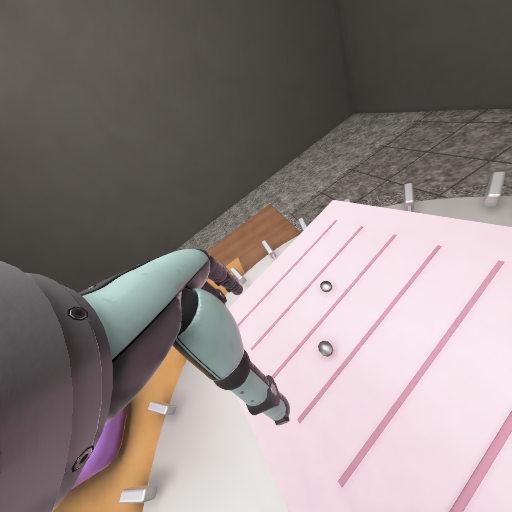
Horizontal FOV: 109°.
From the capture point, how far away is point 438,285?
0.247 metres

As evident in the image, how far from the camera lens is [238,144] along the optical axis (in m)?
2.190

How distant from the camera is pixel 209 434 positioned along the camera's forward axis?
0.315m

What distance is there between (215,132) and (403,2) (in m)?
1.794

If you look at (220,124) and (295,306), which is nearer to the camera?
(295,306)

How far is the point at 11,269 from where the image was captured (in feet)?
0.131

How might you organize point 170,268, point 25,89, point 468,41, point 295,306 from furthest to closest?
point 25,89 → point 468,41 → point 295,306 → point 170,268

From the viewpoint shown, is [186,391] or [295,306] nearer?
[295,306]

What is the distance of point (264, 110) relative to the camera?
2.078 m

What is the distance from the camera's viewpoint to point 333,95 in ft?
7.258

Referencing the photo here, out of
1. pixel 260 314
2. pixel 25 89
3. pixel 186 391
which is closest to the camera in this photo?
pixel 260 314

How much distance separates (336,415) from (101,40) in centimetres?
264.9

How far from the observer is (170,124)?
6.201ft

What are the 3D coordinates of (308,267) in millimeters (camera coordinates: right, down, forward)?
(107, 23, 373)

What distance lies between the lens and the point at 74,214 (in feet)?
6.792

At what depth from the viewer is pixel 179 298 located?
0.260 feet

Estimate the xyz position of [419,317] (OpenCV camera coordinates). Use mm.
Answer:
(211, 79, 236)

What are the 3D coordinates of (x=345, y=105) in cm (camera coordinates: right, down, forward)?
(113.5, -190.9, 231.9)

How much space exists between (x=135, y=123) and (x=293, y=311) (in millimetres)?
2393

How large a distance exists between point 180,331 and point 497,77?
2.367 meters

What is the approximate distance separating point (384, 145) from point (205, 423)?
231.5 centimetres

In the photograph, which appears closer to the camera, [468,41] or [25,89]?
[468,41]

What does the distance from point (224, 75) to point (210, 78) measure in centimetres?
14.3
